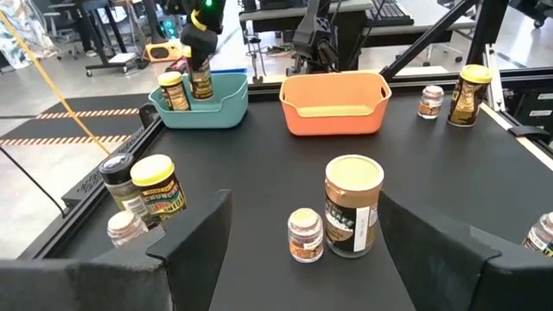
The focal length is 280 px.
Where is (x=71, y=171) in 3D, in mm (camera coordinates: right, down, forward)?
(-1530, 98, 2044)

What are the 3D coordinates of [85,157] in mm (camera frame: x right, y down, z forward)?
(-1521, -5, 2178)

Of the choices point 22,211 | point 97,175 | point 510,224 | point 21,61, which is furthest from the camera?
point 21,61

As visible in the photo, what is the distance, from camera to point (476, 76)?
49.7 centimetres

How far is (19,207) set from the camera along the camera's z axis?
70.28 inches

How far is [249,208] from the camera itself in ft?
1.374

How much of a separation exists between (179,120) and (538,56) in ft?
12.234

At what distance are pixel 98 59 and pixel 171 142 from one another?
4.700 m

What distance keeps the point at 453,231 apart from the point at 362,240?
0.860ft

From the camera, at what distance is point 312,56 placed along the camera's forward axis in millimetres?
659

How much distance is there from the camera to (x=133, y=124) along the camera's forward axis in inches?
100.84

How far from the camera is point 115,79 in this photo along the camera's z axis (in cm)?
362.5

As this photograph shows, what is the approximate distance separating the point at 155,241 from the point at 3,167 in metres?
3.026

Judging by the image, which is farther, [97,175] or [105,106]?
[105,106]

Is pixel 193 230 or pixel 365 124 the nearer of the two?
pixel 193 230

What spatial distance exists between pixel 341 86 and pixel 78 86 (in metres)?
4.040

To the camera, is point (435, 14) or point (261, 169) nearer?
point (261, 169)

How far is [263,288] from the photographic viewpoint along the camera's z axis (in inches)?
12.45

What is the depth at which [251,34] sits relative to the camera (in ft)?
3.598

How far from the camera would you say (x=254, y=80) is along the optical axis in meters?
0.817

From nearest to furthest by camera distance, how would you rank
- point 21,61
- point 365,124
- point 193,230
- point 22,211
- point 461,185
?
point 193,230 → point 461,185 → point 365,124 → point 22,211 → point 21,61

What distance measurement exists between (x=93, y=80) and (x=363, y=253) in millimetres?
4346

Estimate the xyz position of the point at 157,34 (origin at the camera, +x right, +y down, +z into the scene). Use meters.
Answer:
(-1.684, -1.714, 3.864)
